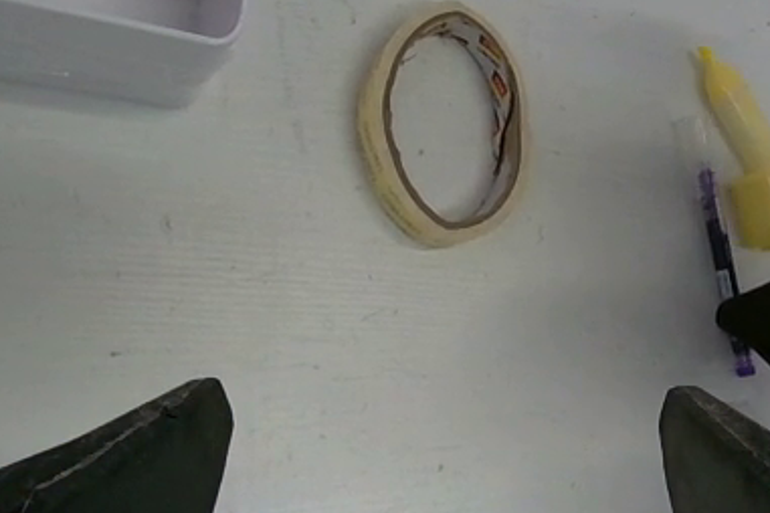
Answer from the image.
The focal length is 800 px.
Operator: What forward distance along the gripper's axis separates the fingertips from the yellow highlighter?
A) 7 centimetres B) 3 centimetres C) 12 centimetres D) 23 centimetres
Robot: D
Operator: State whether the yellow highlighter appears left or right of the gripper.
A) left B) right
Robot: B
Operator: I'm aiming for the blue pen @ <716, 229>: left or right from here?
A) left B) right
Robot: B
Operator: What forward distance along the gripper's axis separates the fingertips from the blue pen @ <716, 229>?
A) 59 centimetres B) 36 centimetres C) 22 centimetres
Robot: C
